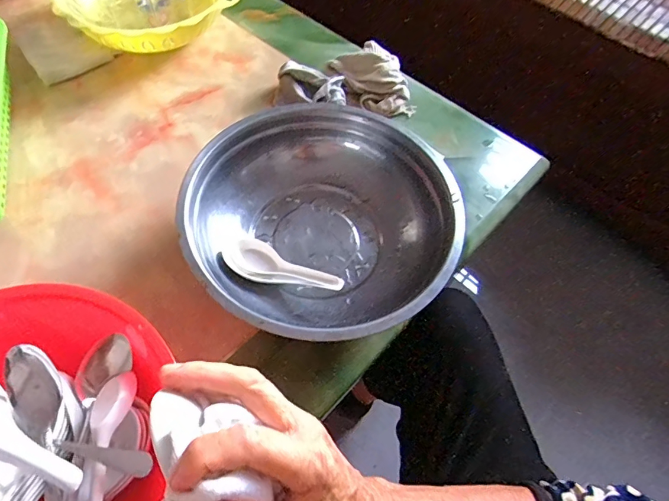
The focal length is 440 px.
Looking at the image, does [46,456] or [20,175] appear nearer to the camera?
[46,456]

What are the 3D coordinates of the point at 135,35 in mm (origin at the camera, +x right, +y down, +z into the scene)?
(-254, -276, 547)

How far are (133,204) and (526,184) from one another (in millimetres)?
452

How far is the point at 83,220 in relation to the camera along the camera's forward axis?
0.461 metres

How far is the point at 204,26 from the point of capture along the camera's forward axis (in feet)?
1.876

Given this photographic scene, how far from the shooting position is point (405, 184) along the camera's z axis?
0.469 metres

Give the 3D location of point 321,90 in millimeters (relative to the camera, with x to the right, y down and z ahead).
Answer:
(-17, -192, 535)

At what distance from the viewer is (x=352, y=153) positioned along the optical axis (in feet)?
1.609

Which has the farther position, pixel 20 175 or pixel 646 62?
pixel 646 62

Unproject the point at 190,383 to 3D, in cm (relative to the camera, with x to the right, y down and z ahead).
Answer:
(-8.0, 7.4, 24.1)

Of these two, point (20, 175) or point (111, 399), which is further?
point (20, 175)

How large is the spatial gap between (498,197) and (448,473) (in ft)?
1.023

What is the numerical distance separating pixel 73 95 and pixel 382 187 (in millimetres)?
416

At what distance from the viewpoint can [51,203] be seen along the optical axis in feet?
1.534

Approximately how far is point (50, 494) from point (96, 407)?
6.0 centimetres

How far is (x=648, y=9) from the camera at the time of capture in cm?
83.6

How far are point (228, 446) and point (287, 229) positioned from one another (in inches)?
11.65

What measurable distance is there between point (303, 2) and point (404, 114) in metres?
0.939

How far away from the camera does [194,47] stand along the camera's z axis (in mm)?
613

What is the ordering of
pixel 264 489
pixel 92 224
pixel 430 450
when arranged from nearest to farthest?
pixel 264 489 < pixel 92 224 < pixel 430 450

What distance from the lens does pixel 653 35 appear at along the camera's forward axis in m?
0.830

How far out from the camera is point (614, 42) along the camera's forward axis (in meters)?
0.847

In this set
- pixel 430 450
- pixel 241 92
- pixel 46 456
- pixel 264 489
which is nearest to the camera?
pixel 264 489
